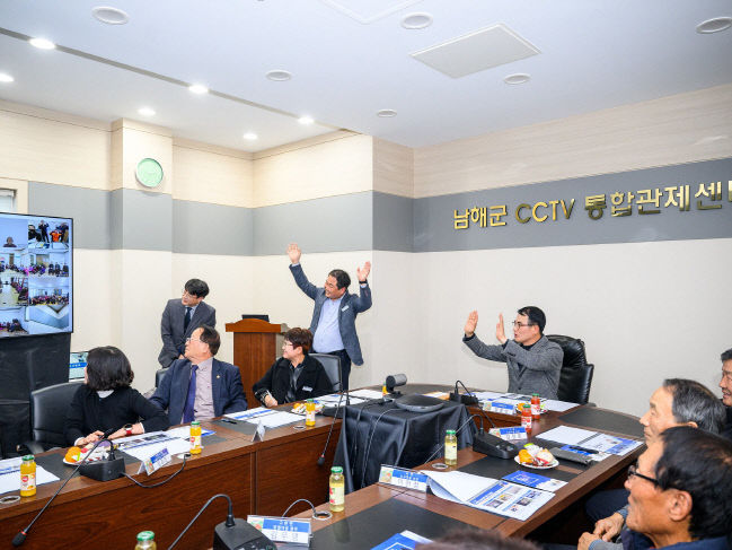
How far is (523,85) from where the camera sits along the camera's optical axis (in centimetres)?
414

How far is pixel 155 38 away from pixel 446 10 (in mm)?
1836

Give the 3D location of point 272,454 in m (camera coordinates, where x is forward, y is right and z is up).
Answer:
(2.45, -0.45, -0.85)

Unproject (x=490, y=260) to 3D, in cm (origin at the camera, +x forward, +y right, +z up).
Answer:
(546, 130, 15)

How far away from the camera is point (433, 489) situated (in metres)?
1.84

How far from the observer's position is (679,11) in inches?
118

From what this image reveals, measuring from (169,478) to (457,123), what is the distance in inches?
165

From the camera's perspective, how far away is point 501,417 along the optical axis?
9.63ft

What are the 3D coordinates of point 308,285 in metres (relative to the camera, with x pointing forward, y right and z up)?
(5.05, -0.57, -0.10)

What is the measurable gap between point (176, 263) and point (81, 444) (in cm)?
385

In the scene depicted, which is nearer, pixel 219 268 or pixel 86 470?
pixel 86 470

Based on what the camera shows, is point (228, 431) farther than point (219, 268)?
No

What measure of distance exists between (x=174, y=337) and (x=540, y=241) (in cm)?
375

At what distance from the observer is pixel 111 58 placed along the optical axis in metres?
3.54

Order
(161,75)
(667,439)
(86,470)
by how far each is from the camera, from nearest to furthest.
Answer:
1. (667,439)
2. (86,470)
3. (161,75)

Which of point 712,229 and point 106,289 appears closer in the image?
point 712,229

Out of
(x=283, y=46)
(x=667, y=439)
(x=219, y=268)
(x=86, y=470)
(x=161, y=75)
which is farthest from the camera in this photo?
(x=219, y=268)

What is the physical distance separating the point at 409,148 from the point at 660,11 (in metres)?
3.21

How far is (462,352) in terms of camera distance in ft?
18.4

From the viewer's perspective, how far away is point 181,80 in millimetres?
4038

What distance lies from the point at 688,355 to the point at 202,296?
14.0 ft

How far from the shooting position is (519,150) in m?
5.24

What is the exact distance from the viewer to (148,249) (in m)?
5.43
